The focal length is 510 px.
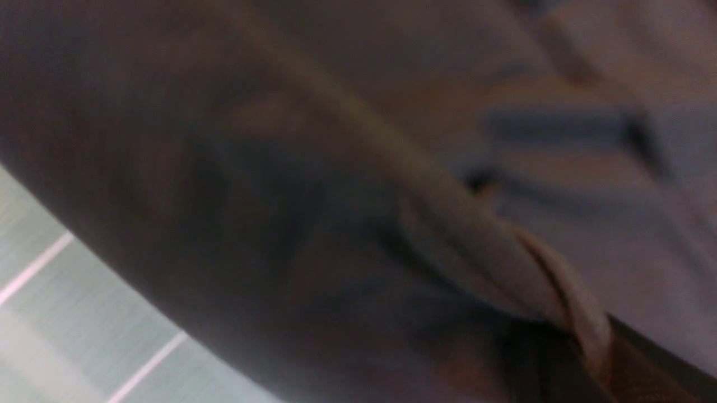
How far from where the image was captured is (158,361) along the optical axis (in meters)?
0.177

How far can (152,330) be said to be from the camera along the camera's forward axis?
6.88 inches

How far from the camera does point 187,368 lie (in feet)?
0.587

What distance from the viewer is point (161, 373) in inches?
6.98

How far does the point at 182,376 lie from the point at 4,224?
7.5 cm

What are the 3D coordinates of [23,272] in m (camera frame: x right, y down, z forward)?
(-0.110, 0.020, 0.163)

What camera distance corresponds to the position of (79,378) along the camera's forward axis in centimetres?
17.1

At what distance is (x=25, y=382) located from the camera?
167mm

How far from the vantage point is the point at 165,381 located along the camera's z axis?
0.584 ft

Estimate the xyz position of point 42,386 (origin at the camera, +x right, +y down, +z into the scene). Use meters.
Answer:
(-0.108, 0.058, 0.169)

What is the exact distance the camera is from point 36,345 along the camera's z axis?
0.167 metres

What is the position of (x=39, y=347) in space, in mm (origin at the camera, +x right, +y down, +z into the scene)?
(-108, 45, 167)

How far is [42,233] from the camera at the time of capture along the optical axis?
163mm
